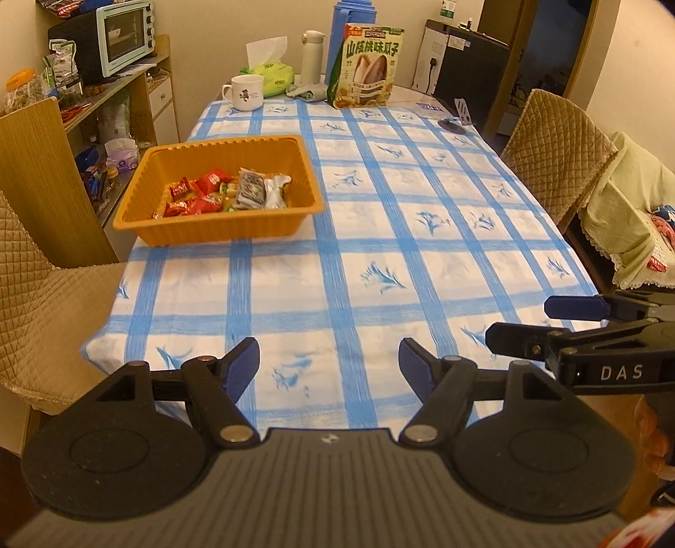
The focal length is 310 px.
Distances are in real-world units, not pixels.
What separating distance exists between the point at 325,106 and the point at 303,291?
61.9 cm

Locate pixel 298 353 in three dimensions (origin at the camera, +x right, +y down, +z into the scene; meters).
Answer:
(-0.033, 0.092, 0.323)

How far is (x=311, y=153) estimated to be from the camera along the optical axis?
597 mm

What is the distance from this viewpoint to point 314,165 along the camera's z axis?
0.57 metres

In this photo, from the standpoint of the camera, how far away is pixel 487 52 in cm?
97.2

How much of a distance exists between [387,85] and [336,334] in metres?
0.76

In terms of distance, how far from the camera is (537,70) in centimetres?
297.7

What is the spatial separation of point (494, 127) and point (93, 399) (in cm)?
332.1

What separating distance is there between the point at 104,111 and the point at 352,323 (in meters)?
1.38

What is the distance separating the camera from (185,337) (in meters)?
0.32

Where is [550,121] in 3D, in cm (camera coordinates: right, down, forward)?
(82.2, -54.2, 86.5)

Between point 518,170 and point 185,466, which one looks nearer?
point 185,466

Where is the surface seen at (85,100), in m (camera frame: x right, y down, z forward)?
(-0.795, -0.543, 0.682)

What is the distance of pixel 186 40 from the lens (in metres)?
1.10

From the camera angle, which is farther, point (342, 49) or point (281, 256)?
point (342, 49)

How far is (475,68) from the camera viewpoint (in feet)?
3.40

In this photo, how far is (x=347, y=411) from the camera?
28.7 cm

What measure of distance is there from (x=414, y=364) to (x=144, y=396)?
0.312ft

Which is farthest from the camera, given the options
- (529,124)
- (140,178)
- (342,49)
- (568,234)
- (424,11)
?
(568,234)

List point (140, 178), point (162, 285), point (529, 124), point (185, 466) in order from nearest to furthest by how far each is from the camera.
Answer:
point (185, 466) → point (162, 285) → point (140, 178) → point (529, 124)

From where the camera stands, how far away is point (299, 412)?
28.1 cm

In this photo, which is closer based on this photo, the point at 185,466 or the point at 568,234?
the point at 185,466

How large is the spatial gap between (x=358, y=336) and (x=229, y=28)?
1.48m
